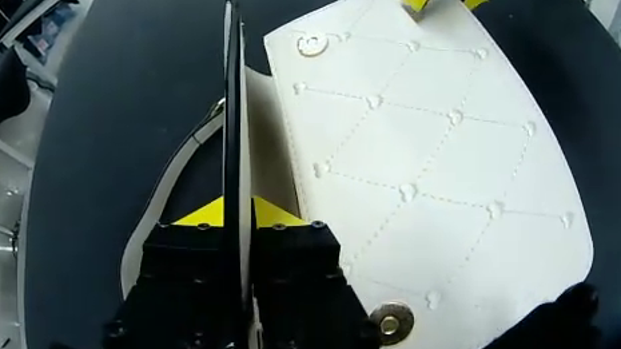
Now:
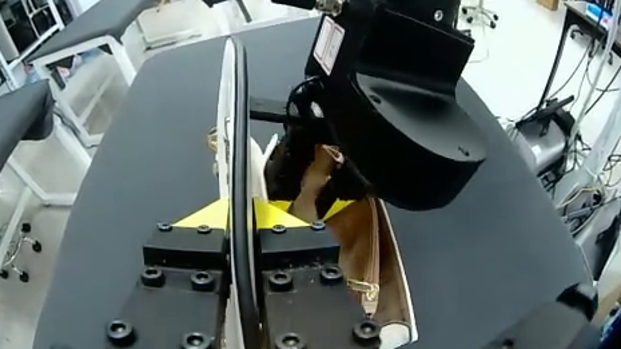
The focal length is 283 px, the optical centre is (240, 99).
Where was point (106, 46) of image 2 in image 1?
out of view
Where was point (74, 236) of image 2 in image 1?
[40, 200]
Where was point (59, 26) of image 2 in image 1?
[24, 0]
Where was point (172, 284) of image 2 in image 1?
on the gripper
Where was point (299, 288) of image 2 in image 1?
on the gripper
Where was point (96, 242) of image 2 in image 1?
[63, 200]
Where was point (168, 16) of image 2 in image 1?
out of view
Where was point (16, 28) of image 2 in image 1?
out of view
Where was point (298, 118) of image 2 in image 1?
moved
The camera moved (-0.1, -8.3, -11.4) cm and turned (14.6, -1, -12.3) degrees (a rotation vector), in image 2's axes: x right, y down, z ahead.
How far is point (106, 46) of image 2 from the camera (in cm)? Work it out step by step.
Match in image 1: out of view, so can't triangulate
Depth by eye ≈ 135.8 cm
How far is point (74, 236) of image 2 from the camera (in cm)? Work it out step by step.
Match in image 1: (40, 200)
Lens distortion: too large to triangulate
Depth by eye ≈ 34.1 cm
